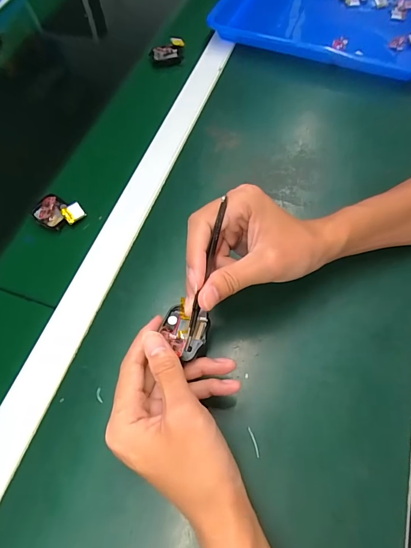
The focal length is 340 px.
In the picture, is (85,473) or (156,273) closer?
(85,473)

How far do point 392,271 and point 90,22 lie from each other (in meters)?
2.28

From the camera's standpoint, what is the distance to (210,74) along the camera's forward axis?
50.1cm

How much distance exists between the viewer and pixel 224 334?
32.5cm

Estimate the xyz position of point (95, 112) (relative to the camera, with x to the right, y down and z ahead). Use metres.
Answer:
(-0.441, -0.645, 1.373)

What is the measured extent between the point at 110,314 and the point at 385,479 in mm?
272

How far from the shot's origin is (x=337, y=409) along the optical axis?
29.2 centimetres

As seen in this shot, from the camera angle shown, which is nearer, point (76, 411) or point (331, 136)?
point (76, 411)

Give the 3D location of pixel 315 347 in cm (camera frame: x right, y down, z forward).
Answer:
(10.2, 6.8, 31.7)

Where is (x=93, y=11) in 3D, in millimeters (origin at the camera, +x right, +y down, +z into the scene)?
(-595, -1396, 1823)

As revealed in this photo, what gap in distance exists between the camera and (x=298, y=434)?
0.937 feet

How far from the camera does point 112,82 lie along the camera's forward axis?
1.32 metres

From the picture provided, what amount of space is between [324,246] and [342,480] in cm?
18.4

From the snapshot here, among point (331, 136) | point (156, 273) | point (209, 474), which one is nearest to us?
point (209, 474)

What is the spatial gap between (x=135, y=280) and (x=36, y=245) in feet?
0.42

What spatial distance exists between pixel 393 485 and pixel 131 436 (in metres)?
0.21

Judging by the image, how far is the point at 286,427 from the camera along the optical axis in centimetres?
28.8

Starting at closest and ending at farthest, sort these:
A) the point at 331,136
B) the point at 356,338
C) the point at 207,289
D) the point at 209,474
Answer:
the point at 209,474 → the point at 207,289 → the point at 356,338 → the point at 331,136

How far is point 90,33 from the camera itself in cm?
207.1

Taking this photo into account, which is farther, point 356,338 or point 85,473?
point 356,338

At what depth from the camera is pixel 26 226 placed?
38.7 centimetres

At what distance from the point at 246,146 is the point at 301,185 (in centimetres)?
9.1

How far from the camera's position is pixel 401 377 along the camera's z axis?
299 mm
